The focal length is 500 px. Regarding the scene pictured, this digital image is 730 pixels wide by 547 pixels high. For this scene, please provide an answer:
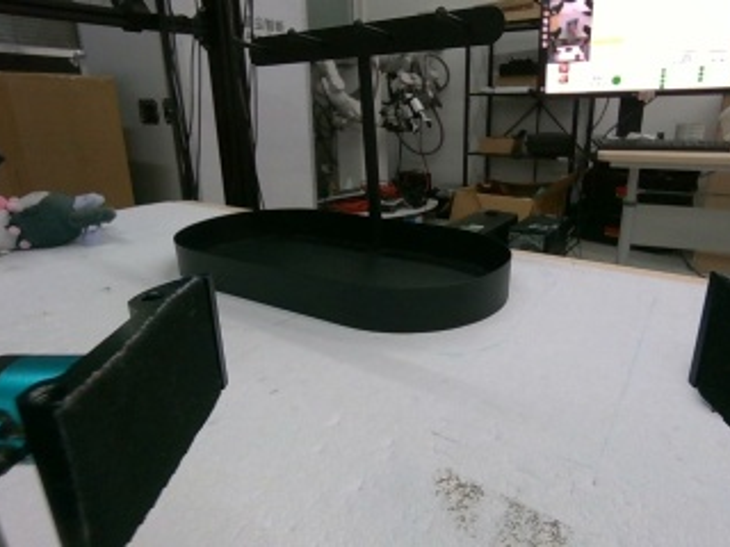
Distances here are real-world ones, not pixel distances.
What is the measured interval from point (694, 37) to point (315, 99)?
2.021 meters

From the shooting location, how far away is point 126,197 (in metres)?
2.097

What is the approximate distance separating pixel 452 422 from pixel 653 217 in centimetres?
173.6

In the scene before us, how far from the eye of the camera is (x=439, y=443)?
0.204 metres

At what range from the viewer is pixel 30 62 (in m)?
1.926

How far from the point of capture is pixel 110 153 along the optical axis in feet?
6.623

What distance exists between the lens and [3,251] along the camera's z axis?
1.687 ft

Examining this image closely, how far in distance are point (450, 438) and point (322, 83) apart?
9.458 feet

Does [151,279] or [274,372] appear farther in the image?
[151,279]

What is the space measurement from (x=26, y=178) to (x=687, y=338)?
2.102m

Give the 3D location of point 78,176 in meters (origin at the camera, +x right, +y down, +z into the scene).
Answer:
(-1.074, -0.366, 1.950)

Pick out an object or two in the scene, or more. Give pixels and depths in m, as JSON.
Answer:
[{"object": "crossbar", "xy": [377, 35], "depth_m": 0.378}]

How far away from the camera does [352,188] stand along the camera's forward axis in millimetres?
3279

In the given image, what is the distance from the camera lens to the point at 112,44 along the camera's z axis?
89.06 inches

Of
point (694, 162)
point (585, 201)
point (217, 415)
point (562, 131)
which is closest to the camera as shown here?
point (217, 415)

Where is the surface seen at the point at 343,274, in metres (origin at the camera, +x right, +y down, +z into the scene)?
(-0.017, 0.001, 0.411)

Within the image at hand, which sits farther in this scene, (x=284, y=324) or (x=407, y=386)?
(x=284, y=324)

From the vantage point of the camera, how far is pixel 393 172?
3597 millimetres
